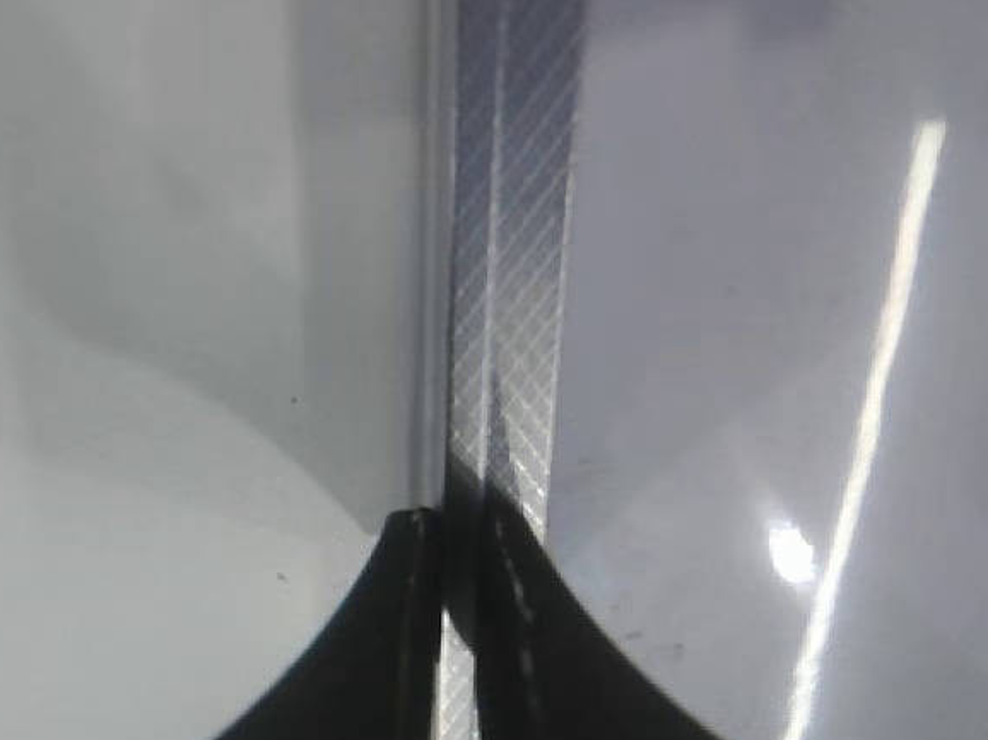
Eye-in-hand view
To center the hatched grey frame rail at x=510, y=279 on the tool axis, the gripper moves 7 millimeters right and 45 millimeters up.
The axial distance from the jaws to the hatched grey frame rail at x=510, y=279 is 11 millimeters.
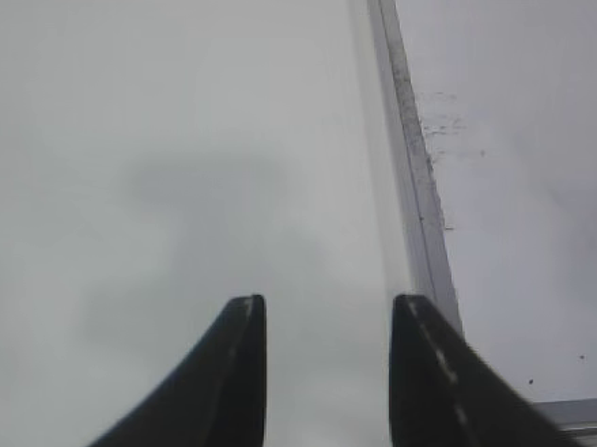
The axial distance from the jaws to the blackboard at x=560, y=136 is 276 millimeters.
